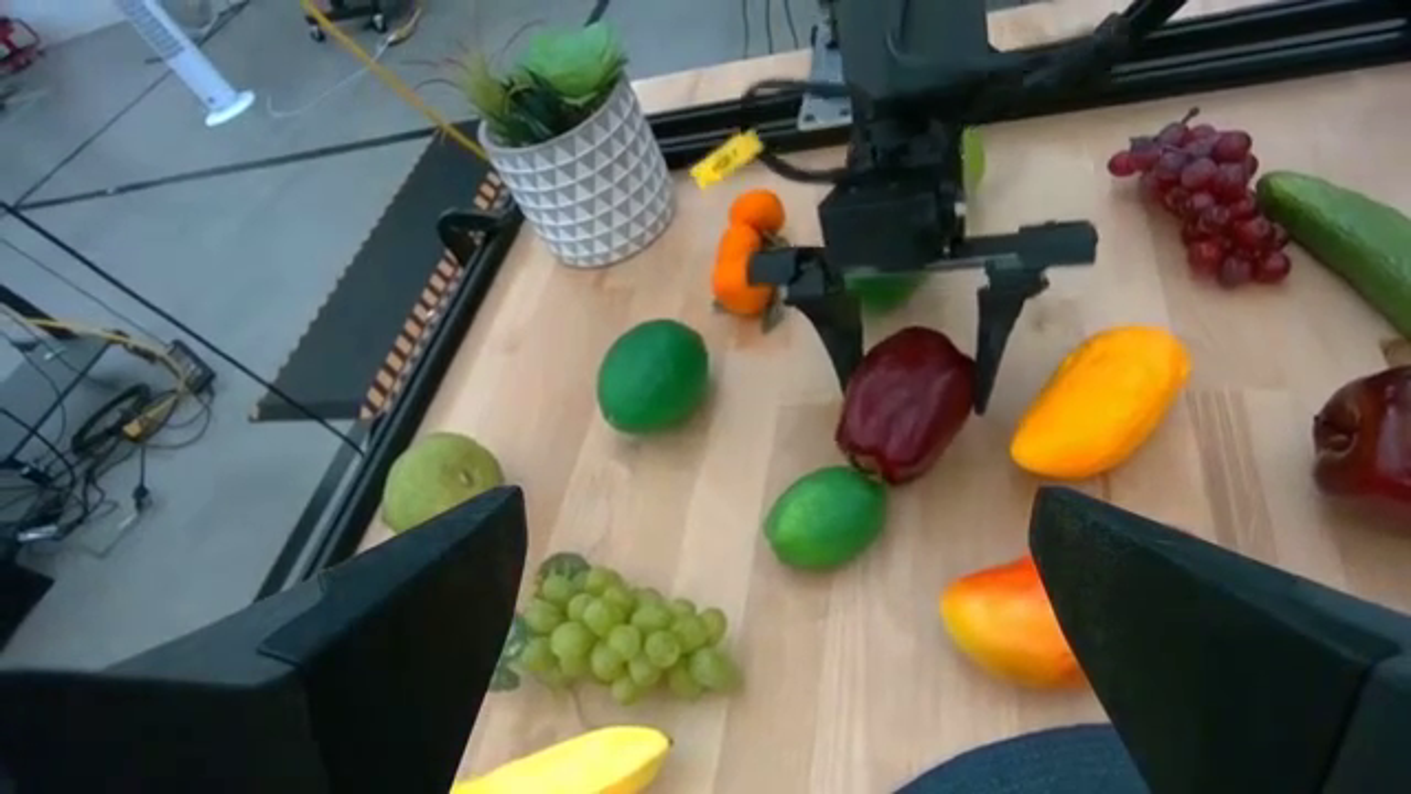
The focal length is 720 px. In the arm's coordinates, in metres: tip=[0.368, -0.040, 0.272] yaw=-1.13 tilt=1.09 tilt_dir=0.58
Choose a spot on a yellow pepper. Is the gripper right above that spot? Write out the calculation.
Yellow pepper: pixel (1099, 402)
Where the gripper would land: below the picture
Offset right in the picture ≈ 0.131 m
Offset up in the picture ≈ 0.177 m
Picture right, in the arm's axes = (cos(yaw), sin(yaw)) = (cos(-1.13), sin(-1.13)) = (0.427, -0.904)
Picture up, in the arm's axes = (-sin(yaw), cos(yaw)) = (0.904, 0.427)
Move = offset right · picture right + offset up · picture up = 0.131 · (0.427, -0.904) + 0.177 · (0.904, 0.427) = (0.216, -0.043) m
New position = tip + move = (0.368, -0.040) + (0.216, -0.043) = (0.584, -0.083) m
Length of the move = √(0.216² + (-0.043)²) = 0.220 m
Lined up (within 0.02 m)? 0.220 ≥ 0.02, so no
